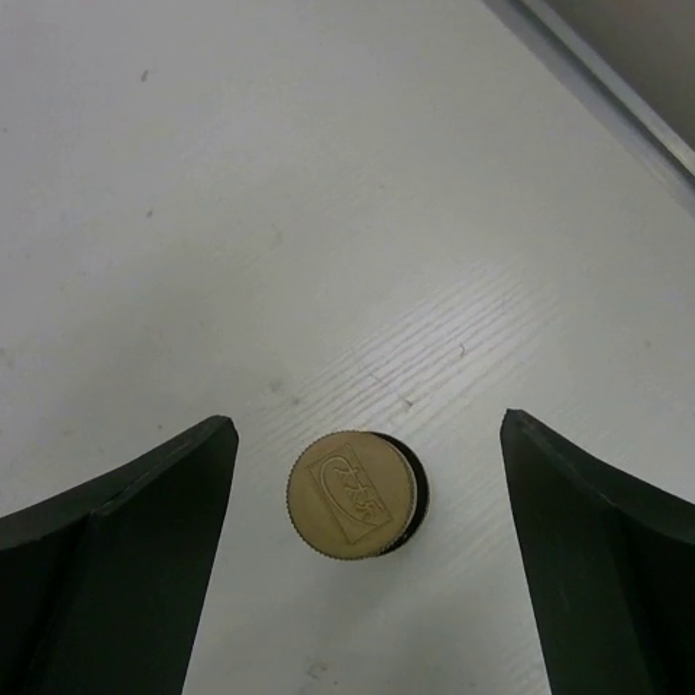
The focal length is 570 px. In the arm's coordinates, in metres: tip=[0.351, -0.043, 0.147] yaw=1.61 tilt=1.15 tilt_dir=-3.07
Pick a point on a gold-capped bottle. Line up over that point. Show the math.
Gold-capped bottle: pixel (352, 497)
Where the gripper would land: (397, 466)
Offset right in the picture ≈ -0.001 m
Offset up in the picture ≈ -0.018 m
Picture right, in the arm's axes = (cos(yaw), sin(yaw)) = (cos(1.61), sin(1.61)) = (-0.039, 0.999)
Picture up, in the arm's axes = (-sin(yaw), cos(yaw)) = (-0.999, -0.039)
Move = offset right × picture right + offset up × picture up = -0.001 × (-0.039, 0.999) + (-0.018) × (-0.999, -0.039) = (0.018, 0.000) m
Goal = tip + move = (0.351, -0.043) + (0.018, 0.000) = (0.369, -0.043) m
Length of the move = √(0.018² + 0.000²) = 0.018 m
Lined up already (within 0.02 m)? 0.018 < 0.02, so yes
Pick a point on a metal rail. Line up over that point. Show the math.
Metal rail: pixel (674, 159)
Where the gripper would land: (397, 466)
Offset right in the picture ≈ 0.155 m
Offset up in the picture ≈ 0.162 m
Picture right, in the arm's axes = (cos(yaw), sin(yaw)) = (cos(1.61), sin(1.61)) = (-0.039, 0.999)
Picture up, in the arm's axes = (-sin(yaw), cos(yaw)) = (-0.999, -0.039)
Move = offset right × picture right + offset up × picture up = 0.155 × (-0.039, 0.999) + 0.162 × (-0.999, -0.039) = (-0.168, 0.149) m
Goal = tip + move = (0.351, -0.043) + (-0.168, 0.149) = (0.183, 0.106) m
Length of the move = √((-0.168)² + 0.149²) = 0.225 m
Lined up already (within 0.02 m)? 0.225 ≥ 0.02, so no
